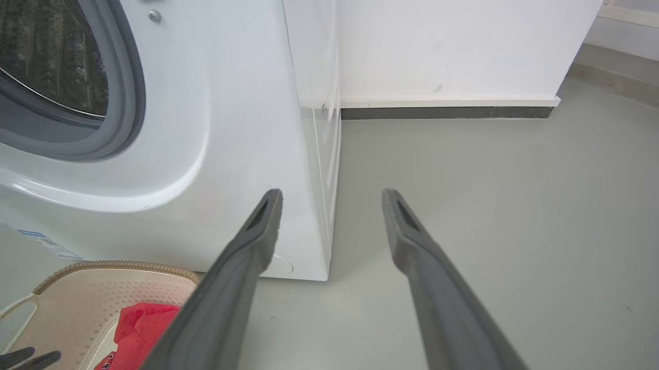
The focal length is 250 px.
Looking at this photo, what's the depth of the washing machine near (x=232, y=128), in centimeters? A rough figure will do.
Somewhere near 23 centimeters.
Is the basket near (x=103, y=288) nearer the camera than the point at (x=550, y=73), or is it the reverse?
The basket near (x=103, y=288), by the look of it.
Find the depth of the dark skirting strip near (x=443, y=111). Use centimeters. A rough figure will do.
The dark skirting strip near (x=443, y=111) sits about 83 centimeters away.
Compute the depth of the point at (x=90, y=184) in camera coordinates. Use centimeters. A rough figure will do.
Close to 35 centimeters.
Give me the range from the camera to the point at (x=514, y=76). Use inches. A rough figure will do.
It's about 29 inches away.
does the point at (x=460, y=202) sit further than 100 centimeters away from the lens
No
